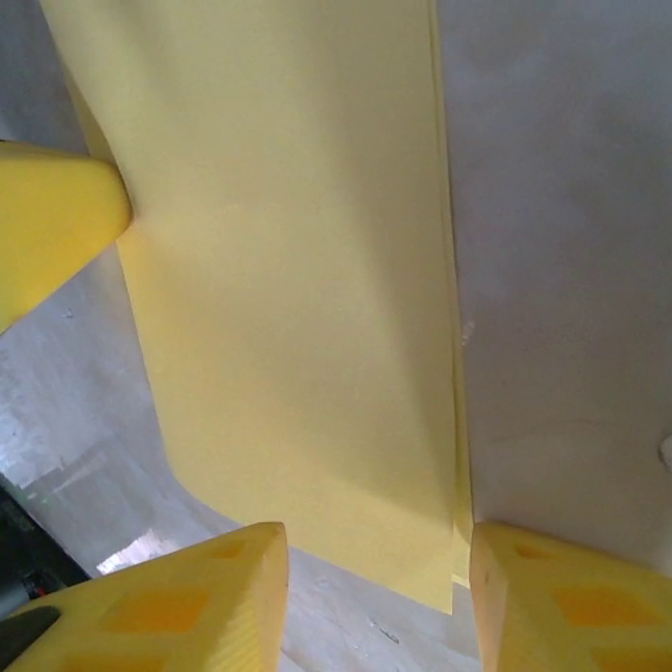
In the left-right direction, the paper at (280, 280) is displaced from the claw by 1.8 centimeters to the left.
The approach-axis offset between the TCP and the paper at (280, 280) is 2.8 centimeters.
